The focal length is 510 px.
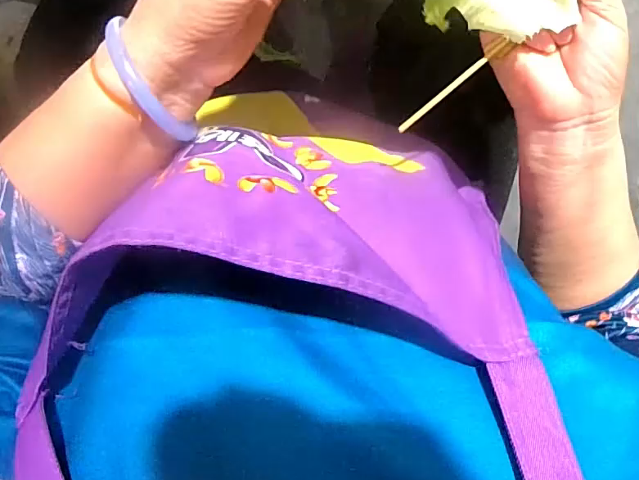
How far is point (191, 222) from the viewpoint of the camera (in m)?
0.162

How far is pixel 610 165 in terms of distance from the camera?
25.2 centimetres

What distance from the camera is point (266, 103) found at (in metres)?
0.416

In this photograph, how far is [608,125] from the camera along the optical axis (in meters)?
0.237

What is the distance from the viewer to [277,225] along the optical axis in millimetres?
179

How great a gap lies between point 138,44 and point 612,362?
26.2 centimetres

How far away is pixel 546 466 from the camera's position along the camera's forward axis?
0.527 ft

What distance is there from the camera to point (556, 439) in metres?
0.169

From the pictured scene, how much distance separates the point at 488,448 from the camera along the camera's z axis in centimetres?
17.4

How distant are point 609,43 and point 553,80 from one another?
37mm

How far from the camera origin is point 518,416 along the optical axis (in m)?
0.175

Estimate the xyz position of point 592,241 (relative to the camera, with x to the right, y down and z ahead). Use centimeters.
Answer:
(16.6, 0.5, 27.9)

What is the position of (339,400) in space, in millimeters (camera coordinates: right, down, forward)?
(5, 58, 176)

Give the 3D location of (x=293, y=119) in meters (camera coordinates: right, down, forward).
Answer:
(-0.023, -0.100, 0.416)
